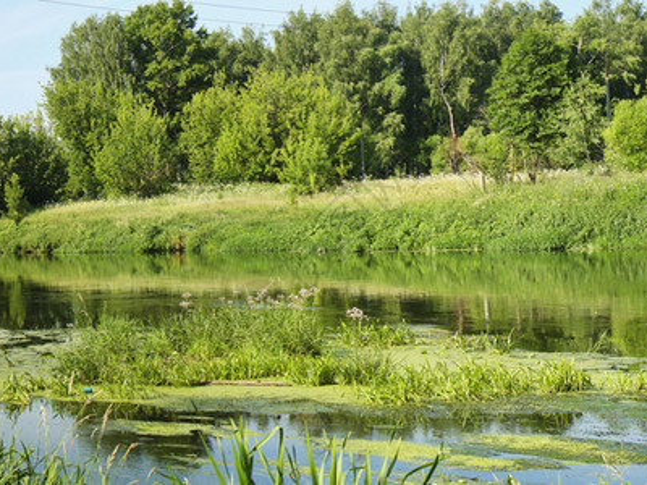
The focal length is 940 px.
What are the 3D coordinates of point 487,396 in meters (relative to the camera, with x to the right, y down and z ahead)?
(1.45, 1.36, 8.29)

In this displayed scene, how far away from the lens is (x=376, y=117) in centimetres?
7200

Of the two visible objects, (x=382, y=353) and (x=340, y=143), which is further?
(x=340, y=143)

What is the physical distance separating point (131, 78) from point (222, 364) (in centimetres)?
6381

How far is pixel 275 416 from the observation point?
8.05 m

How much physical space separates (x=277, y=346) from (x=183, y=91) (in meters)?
64.0

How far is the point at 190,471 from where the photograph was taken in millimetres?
6309

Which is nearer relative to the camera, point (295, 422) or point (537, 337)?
point (295, 422)

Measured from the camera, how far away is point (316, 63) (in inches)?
2852

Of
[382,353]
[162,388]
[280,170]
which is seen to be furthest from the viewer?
[280,170]

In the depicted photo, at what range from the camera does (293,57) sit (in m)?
75.1

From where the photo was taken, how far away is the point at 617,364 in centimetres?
1011

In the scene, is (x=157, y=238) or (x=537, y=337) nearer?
(x=537, y=337)

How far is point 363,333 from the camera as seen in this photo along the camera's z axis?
1214 centimetres

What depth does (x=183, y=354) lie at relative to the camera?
1128 cm

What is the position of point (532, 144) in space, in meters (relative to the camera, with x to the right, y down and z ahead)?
(13.69, -6.40, 61.36)

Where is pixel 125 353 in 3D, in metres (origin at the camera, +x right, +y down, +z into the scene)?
(-2.21, 1.23, 10.46)

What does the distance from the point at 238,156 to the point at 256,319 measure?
149 feet

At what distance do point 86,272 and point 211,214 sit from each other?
53.8 ft

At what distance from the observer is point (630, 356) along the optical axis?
1068cm

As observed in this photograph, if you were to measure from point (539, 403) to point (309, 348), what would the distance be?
11.7 feet

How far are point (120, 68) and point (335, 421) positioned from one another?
2618 inches

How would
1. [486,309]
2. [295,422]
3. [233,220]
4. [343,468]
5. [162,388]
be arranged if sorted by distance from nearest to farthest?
1. [343,468]
2. [295,422]
3. [162,388]
4. [486,309]
5. [233,220]
